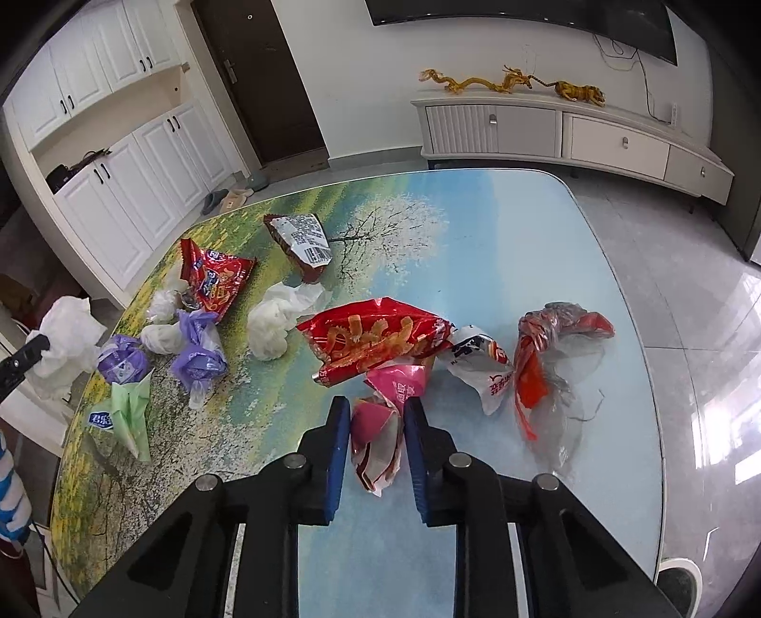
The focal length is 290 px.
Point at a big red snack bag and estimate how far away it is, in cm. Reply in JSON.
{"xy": [376, 342], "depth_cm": 13.0}
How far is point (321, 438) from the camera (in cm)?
8.9
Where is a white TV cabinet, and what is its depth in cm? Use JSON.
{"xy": [571, 133], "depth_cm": 80.9}
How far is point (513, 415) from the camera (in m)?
0.130
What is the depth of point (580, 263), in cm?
17.3
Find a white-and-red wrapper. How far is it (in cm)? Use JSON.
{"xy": [481, 371], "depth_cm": 13.2}
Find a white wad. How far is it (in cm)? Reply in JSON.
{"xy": [276, 323], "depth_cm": 18.2}
